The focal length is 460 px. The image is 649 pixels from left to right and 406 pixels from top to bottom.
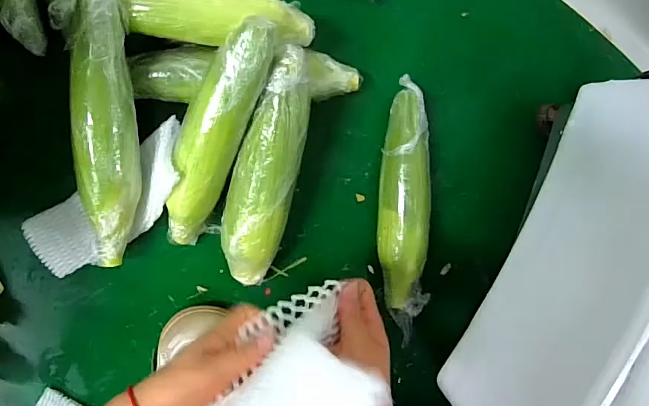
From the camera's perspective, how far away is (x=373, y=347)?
35.7cm

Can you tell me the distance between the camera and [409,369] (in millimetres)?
539

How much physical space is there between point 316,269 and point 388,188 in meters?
0.116

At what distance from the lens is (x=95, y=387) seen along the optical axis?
17.93 inches

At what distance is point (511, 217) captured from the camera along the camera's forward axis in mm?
540

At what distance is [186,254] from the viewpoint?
0.459m

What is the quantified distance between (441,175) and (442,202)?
0.030 meters

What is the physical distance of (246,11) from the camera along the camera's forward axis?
35.6 centimetres

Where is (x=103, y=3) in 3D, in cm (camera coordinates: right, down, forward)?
(-16.6, -16.4, 30.9)

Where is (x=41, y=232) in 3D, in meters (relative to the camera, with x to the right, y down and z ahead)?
(-0.287, 0.026, 0.404)

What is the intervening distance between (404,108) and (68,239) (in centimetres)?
36.4

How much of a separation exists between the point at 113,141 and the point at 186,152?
6.4cm

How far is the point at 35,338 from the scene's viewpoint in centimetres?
43.4

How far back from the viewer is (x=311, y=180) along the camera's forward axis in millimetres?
479

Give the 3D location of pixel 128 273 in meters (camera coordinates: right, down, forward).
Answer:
(-0.206, 0.074, 0.449)

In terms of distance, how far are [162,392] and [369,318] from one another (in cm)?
17.3

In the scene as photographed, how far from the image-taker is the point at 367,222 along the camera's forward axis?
0.497 metres
